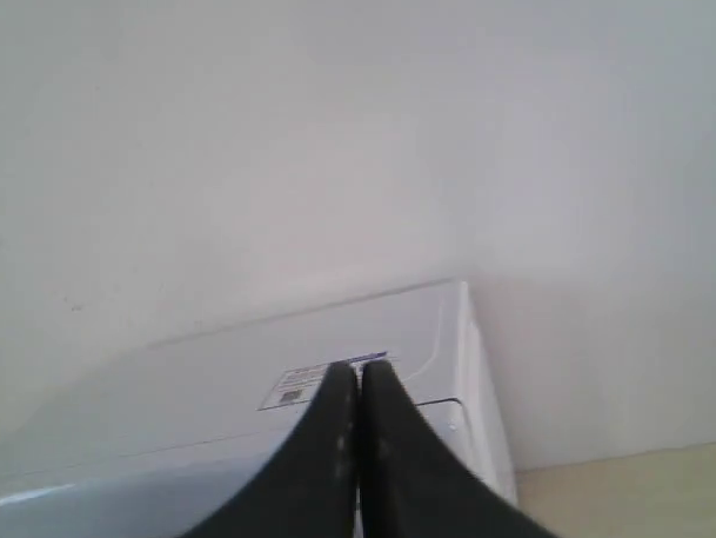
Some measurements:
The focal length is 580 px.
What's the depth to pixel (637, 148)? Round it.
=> 57 cm.
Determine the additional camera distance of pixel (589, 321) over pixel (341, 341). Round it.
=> Depth difference is 10 cm.
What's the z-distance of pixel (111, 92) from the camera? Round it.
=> Estimated at 67 cm.
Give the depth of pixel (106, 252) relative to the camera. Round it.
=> 74 cm.
